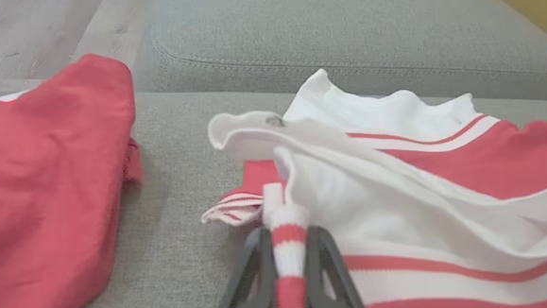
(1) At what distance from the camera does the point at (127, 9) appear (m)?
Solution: 1.574 m
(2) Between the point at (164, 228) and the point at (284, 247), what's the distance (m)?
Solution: 0.138 m
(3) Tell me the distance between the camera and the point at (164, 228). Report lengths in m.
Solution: 0.219 m
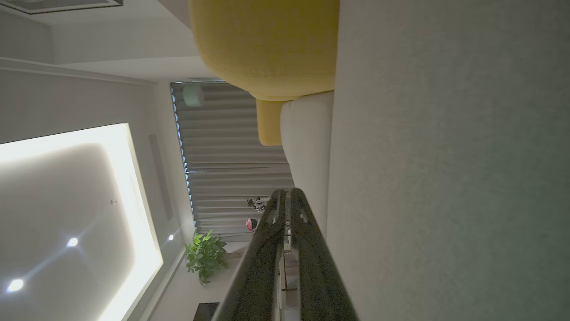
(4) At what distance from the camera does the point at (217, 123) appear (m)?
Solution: 3.698 m
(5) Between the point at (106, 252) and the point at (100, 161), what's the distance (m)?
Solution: 1.029 m
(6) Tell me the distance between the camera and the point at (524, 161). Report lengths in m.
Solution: 0.100 m
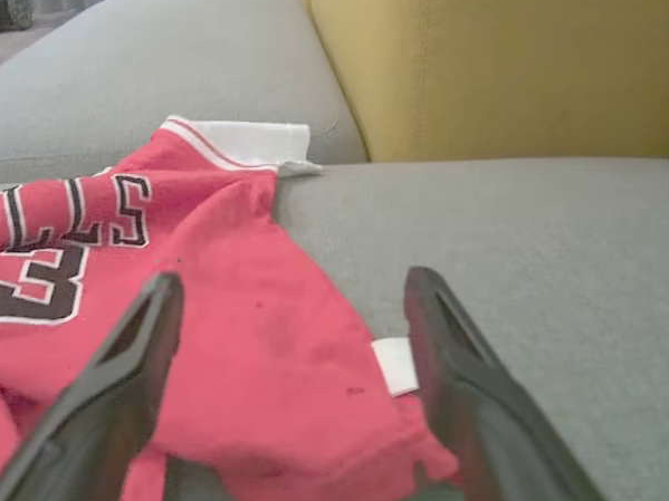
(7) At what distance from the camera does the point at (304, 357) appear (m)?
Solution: 0.215 m
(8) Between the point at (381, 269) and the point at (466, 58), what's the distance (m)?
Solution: 0.293 m
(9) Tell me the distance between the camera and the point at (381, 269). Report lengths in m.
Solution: 0.298 m
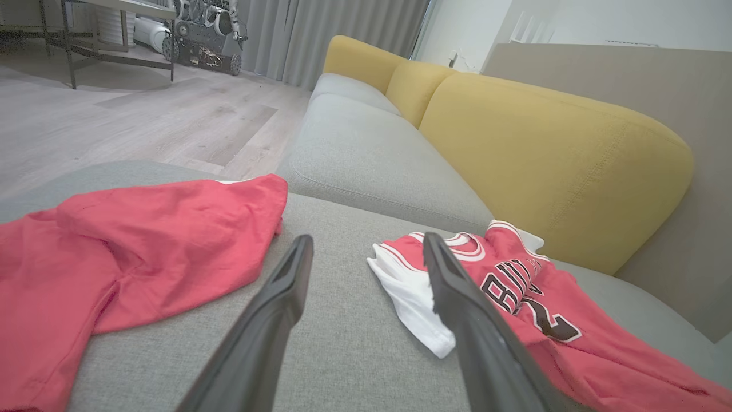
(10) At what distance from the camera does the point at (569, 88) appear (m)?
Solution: 1.034 m
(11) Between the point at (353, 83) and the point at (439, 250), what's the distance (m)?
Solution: 2.403 m
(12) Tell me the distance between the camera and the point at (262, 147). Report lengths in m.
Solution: 1.469 m
